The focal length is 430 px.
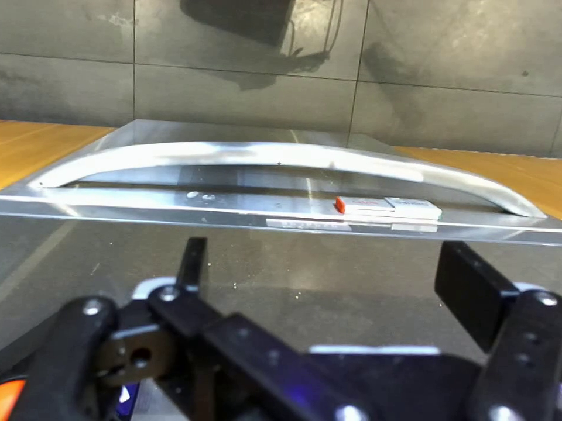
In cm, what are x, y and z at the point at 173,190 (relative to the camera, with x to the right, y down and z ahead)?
(-11.6, -2.1, 45.3)

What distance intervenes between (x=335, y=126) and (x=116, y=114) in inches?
23.70

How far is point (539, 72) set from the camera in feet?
4.17

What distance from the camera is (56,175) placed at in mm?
415

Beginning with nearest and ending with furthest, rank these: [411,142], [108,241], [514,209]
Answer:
[108,241], [514,209], [411,142]

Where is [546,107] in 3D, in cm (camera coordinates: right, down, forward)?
(76.0, -29.8, 130.5)

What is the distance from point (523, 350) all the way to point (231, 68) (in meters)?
1.13

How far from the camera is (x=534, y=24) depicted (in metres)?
1.23

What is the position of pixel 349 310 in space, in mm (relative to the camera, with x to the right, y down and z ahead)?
(63, 93, 407)

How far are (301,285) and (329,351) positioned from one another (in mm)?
74

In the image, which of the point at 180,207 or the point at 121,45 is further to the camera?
the point at 121,45

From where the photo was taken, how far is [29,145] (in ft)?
2.43

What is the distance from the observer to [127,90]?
1109 mm

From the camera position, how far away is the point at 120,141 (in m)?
0.74

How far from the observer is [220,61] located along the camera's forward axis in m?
1.12

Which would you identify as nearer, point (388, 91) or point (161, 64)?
point (161, 64)

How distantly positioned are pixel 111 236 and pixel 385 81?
1.02 meters

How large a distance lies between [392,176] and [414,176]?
0.079 ft

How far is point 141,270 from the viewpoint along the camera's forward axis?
0.37 meters

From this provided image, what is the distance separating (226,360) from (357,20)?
121.0cm

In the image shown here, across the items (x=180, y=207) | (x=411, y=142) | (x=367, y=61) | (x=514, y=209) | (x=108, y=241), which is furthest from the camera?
(x=411, y=142)

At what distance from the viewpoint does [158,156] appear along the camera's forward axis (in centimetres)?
42.7

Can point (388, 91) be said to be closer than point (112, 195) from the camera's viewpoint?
No
